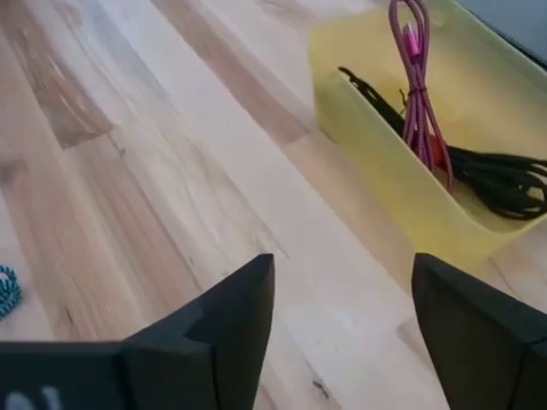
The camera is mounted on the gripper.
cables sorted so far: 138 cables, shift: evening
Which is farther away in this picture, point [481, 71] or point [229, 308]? Point [481, 71].
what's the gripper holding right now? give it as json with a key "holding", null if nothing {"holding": null}
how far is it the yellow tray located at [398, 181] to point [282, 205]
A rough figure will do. 0.08 metres.
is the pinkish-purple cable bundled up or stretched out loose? it's folded up into a bundle.
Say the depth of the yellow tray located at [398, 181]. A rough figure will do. 0.22 metres.
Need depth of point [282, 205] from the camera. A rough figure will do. 0.25 metres.
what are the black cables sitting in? the yellow tray
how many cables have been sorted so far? 138 cables have been sorted so far.
